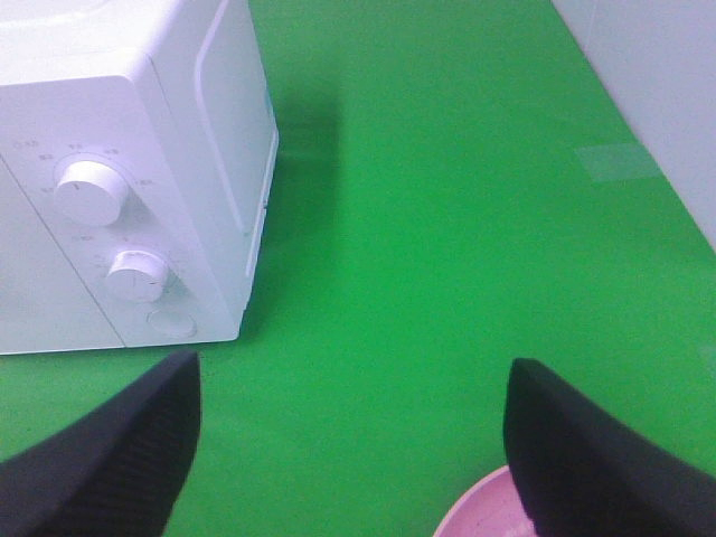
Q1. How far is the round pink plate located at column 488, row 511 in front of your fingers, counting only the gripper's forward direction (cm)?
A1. 15.8 cm in the pointing direction.

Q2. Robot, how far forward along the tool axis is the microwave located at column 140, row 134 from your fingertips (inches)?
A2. That'd be 8.6 in.

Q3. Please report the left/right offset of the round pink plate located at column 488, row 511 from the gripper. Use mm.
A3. 81 mm right to line up with the round pink plate located at column 488, row 511.

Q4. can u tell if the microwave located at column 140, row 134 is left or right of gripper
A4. Should be left.

